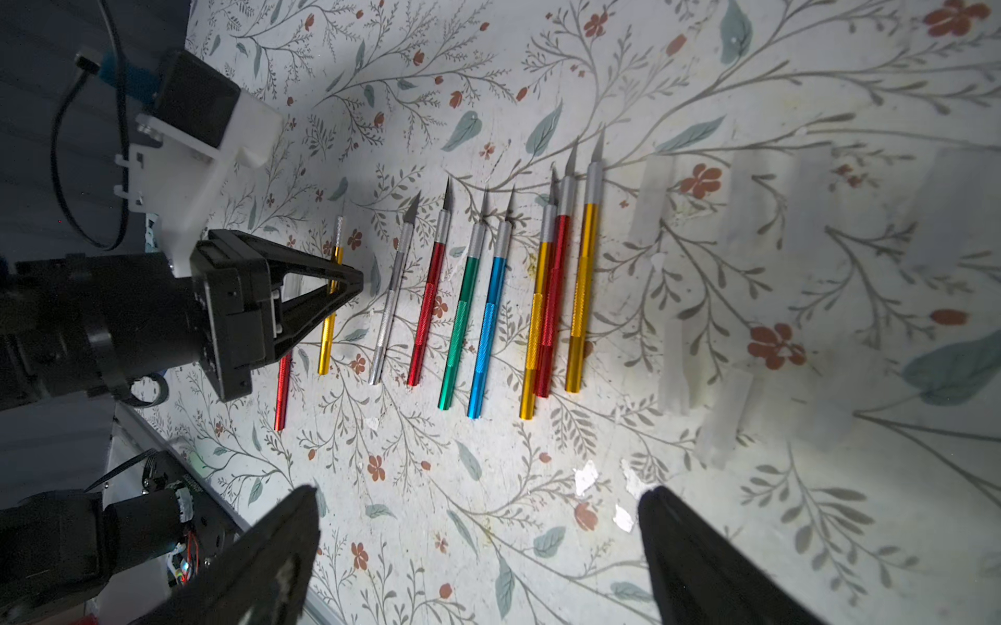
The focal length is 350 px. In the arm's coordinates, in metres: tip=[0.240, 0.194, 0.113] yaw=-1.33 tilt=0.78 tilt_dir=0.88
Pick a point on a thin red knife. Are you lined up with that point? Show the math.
Thin red knife: pixel (446, 204)
Going straight down, the gripper lands at: (587, 437)
Error right in the picture ≈ -0.090 m
Error up in the picture ≈ 0.134 m
Picture right, in the arm's axes = (cos(yaw), sin(yaw)) = (cos(-1.33), sin(-1.33)) = (0.238, -0.971)
Picture up, in the arm's axes = (-sin(yaw), cos(yaw)) = (0.971, 0.238)
Move = error right · picture right + error up · picture up = -0.090 · (0.238, -0.971) + 0.134 · (0.971, 0.238) = (0.109, 0.119) m
New position = tip + move = (0.240, 0.194) + (0.109, 0.119) = (0.349, 0.313) m
Length of the move = √(0.109² + 0.119²) = 0.161 m
Lined up (within 0.02 m)? 0.161 ≥ 0.02, so no
